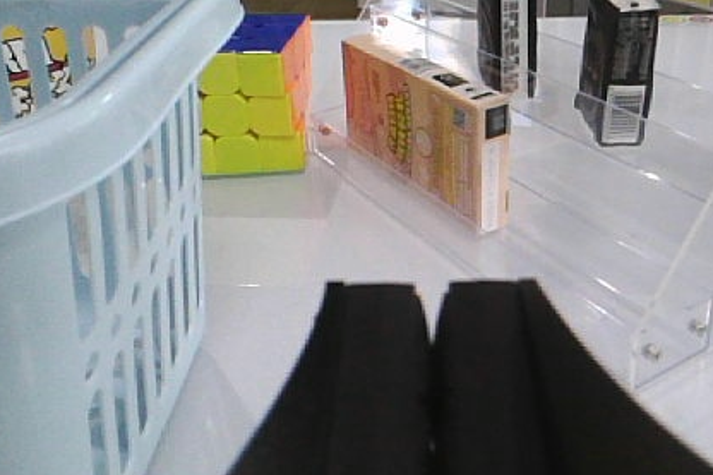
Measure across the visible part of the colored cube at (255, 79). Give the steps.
Physical size ≈ 11.6 cm
Edges: (255, 14), (255, 172)
Apparent size = 172 - 14 = 158 px
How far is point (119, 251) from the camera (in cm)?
27.8
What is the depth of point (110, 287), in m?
0.281
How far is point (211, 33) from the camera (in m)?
0.305
